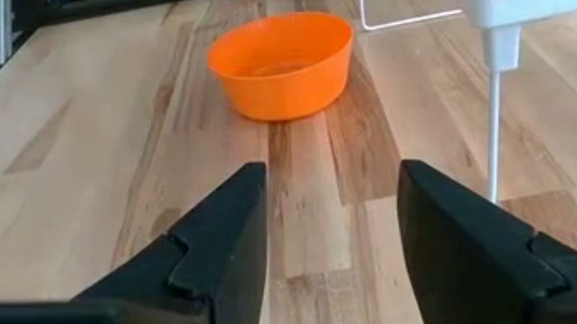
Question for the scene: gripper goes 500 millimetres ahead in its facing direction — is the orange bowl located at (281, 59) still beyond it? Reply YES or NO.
NO

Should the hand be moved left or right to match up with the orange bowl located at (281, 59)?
I'd say left.

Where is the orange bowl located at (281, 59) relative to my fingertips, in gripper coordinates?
Move 14 millimetres left, 95 millimetres down and 384 millimetres forward.

